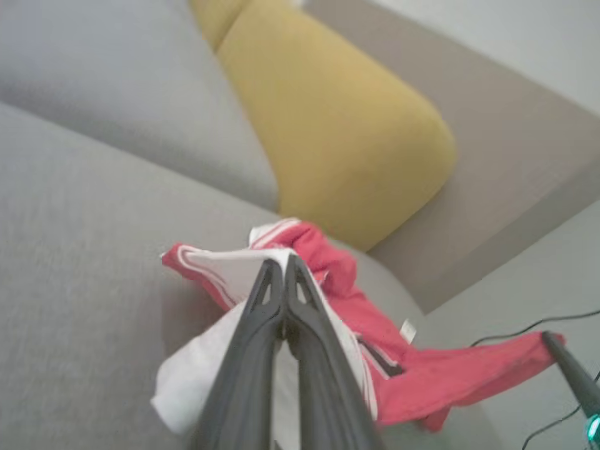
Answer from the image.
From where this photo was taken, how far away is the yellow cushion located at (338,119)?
72.1 centimeters

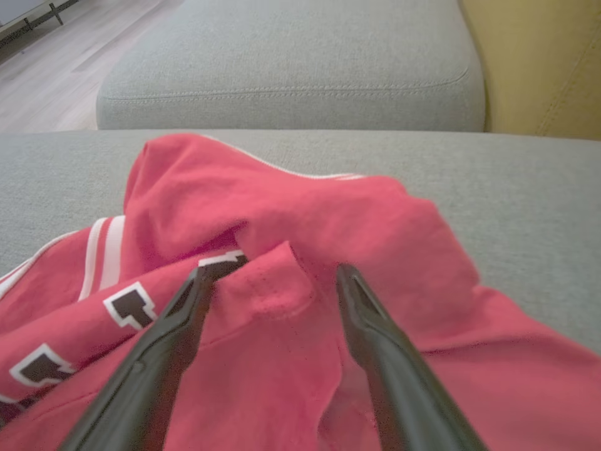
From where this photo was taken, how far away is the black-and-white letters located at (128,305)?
9.5 centimeters

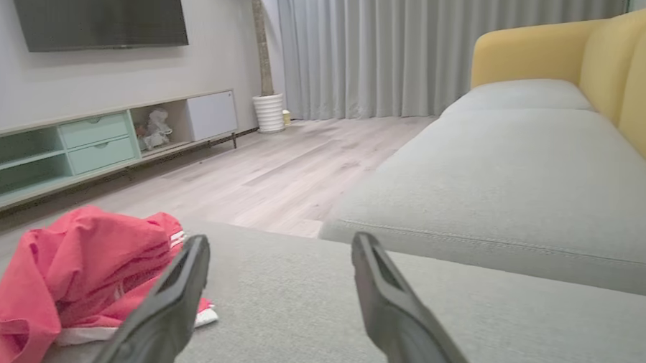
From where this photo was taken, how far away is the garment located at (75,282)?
28.6 centimeters

